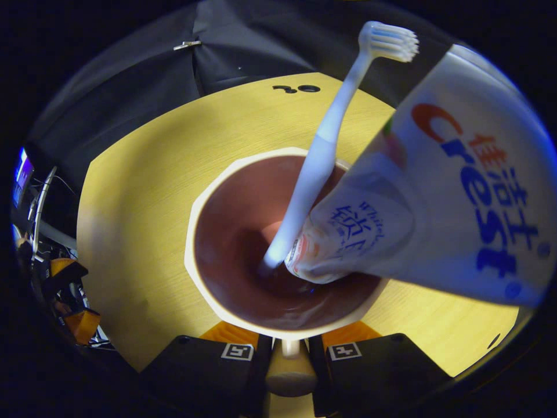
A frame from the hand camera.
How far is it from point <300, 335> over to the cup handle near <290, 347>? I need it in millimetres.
Roughly 11 mm.
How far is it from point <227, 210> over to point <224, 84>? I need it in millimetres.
Roughly 777 mm.
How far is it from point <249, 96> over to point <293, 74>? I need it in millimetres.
Roughly 205 mm.
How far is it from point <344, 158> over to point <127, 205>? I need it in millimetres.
Roughly 355 mm.
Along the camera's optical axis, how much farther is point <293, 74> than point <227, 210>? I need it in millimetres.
My estimate is 319 mm.
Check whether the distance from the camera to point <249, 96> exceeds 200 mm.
yes
